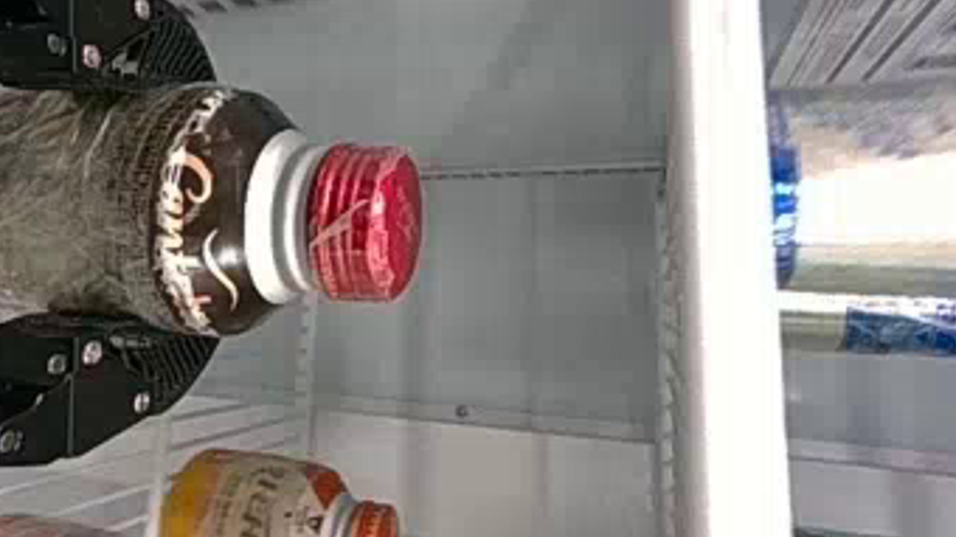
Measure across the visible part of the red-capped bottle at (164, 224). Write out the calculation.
Real span ≈ 5.8 cm
Endpoints: (164, 91), (164, 327)
Span in the image = 327 − 91 = 236 px
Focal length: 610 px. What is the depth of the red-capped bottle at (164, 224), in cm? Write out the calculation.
Distance = focal length × real span ÷ span in the image = 610 × 5.8 ÷ 236 = 15.0 cm
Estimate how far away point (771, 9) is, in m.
0.215
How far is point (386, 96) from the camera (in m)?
0.318
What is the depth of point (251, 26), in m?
0.242
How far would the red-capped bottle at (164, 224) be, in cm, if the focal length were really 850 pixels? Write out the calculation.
Distance = focal length × real span ÷ span in the image = 850 × 5.8 ÷ 236 = 20.9 cm
